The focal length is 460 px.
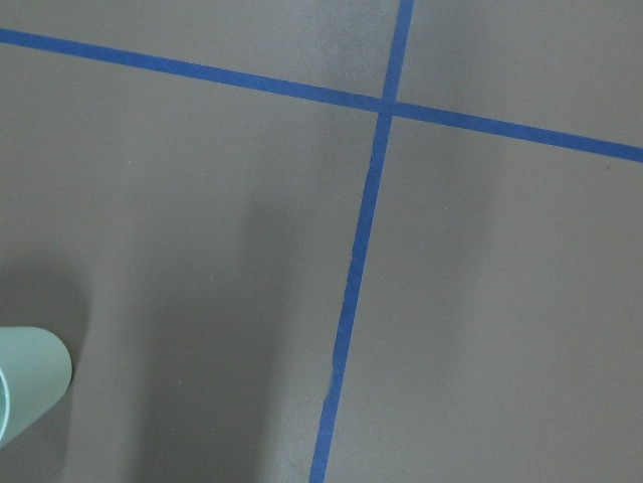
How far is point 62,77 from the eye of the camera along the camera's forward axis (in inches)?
12.84

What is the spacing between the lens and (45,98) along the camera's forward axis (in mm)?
325

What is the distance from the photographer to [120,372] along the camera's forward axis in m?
0.316

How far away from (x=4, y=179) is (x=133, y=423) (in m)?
0.191

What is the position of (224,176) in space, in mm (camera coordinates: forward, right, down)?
(323, -68, -44)

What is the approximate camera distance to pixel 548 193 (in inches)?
12.70

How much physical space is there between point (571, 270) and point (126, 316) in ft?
1.012

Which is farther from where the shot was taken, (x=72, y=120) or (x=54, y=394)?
(x=72, y=120)

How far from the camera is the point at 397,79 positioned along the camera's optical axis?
1.070 feet

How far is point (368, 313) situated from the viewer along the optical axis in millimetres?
319

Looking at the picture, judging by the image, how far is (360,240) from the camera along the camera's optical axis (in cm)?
32.1

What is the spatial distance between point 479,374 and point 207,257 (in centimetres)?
20.4

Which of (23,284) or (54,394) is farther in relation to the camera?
(23,284)

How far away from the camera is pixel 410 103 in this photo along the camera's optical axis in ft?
1.067

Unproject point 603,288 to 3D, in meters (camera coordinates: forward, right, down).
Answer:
(0.320, 0.195, 0.034)

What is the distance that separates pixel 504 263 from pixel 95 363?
11.38 inches

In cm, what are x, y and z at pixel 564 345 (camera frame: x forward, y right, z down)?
(31.8, 16.7, 7.3)

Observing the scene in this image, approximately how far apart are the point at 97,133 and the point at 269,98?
4.83 inches

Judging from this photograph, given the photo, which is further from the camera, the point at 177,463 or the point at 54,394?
the point at 177,463

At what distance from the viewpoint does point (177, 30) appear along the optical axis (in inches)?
12.90

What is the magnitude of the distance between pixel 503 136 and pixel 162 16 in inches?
10.05
